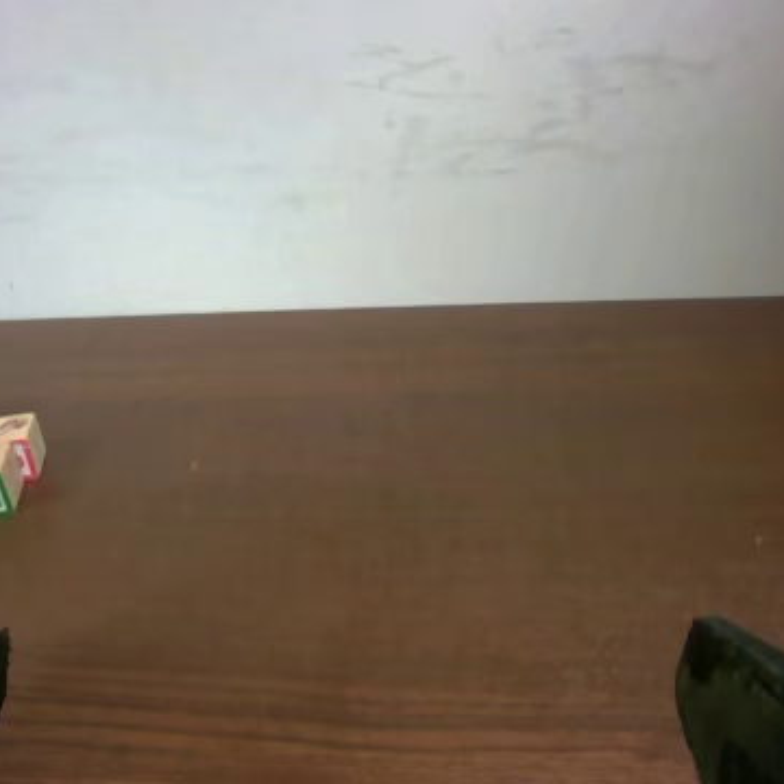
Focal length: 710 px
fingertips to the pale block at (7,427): 0.383 m
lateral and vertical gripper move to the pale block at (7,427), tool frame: 0.200 m left, 0.125 m down
